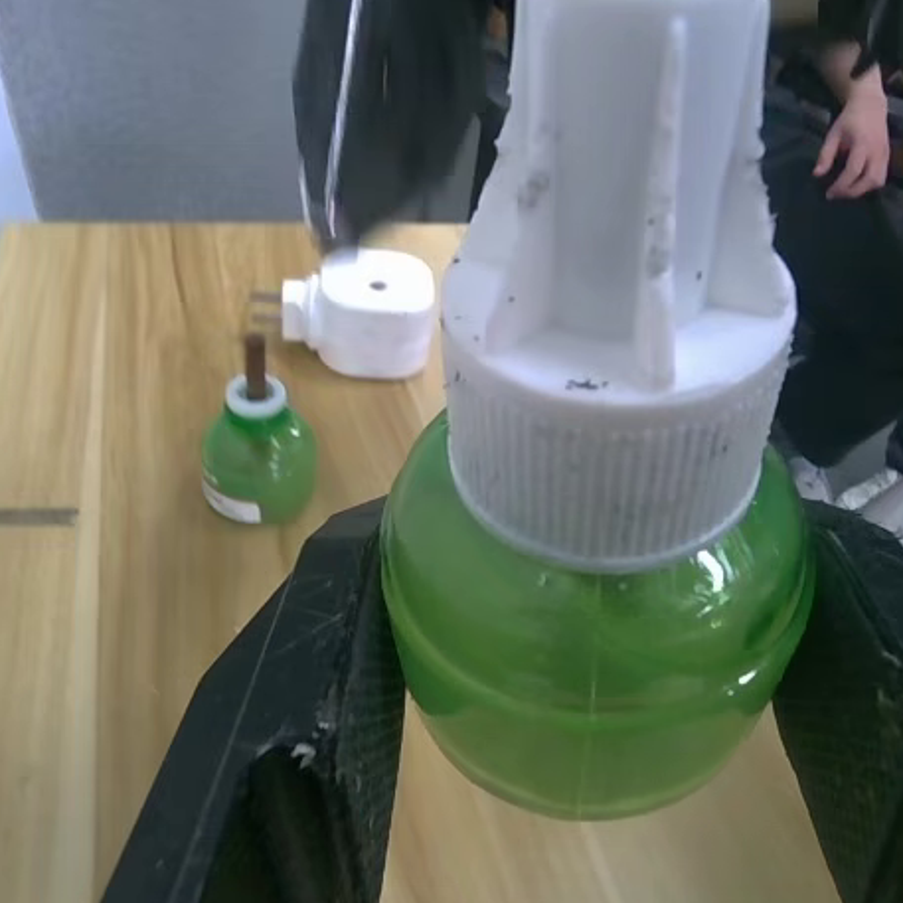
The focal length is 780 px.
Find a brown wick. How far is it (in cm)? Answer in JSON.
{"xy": [255, 346], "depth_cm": 27.5}
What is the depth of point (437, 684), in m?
0.069
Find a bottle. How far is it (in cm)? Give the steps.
Location: (261, 449)
Edges: (210, 428), (311, 428)
Size in pixels = 311 - 210 = 101 px
Physical size ≈ 3.8 cm
Depth = focal length · physical size / size in pixels = 780 · 3.8 / 101 = 29.3 cm
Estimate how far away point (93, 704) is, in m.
0.247
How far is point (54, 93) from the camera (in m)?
0.655
